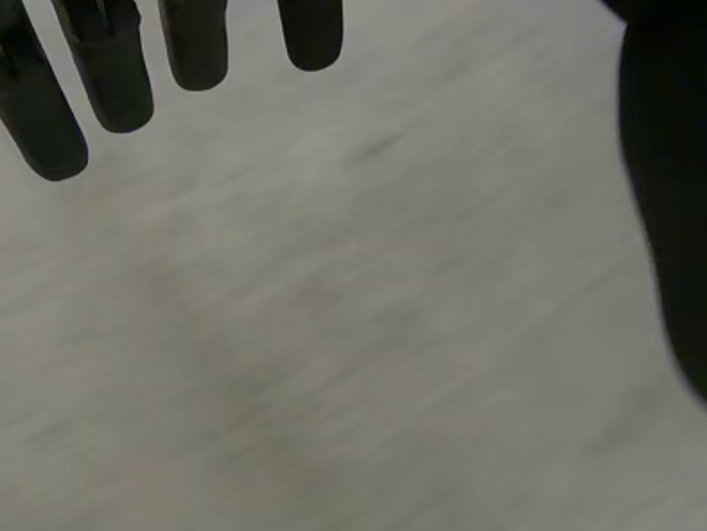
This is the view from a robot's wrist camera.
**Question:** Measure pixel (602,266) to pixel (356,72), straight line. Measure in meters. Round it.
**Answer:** approx. 0.36 meters

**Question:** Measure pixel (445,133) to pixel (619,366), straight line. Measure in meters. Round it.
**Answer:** approx. 0.33 meters

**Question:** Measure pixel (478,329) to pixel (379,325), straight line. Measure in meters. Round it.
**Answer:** approx. 0.11 meters

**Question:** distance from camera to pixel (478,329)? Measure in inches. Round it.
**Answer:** approx. 30 inches

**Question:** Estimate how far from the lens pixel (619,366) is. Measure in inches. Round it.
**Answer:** approx. 31 inches

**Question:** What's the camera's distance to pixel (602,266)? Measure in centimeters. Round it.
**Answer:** approx. 84 centimeters

